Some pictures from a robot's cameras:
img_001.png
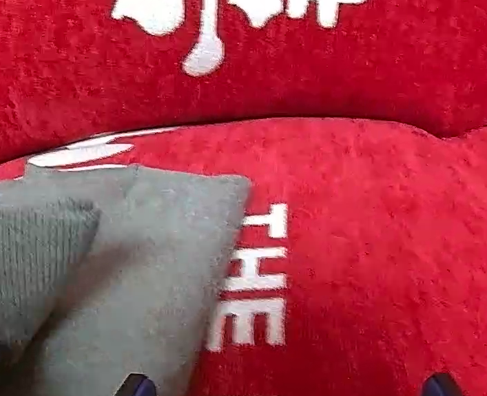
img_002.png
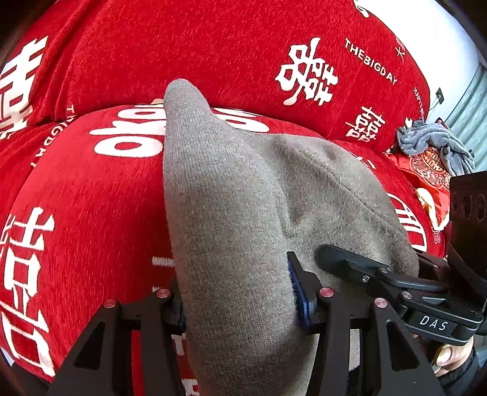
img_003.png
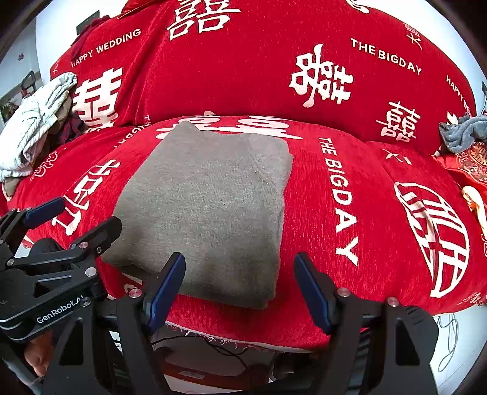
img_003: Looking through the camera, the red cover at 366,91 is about 39.4 cm away.
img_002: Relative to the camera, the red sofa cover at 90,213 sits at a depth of 15.6 cm.
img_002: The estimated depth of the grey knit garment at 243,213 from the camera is 8.7 cm.
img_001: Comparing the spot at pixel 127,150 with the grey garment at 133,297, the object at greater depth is the spot at pixel 127,150.
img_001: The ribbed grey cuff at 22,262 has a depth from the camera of 14.0 cm.
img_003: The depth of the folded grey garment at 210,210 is 18.4 cm.
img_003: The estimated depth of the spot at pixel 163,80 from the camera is 47.1 cm.
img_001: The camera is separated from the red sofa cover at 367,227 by 22.8 cm.
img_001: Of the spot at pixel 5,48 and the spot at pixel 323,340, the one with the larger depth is the spot at pixel 5,48.
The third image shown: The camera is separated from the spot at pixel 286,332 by 19.1 cm.
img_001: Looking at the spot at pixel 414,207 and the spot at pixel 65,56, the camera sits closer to the spot at pixel 414,207.
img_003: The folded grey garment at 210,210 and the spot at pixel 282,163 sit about 10.7 cm from each other.
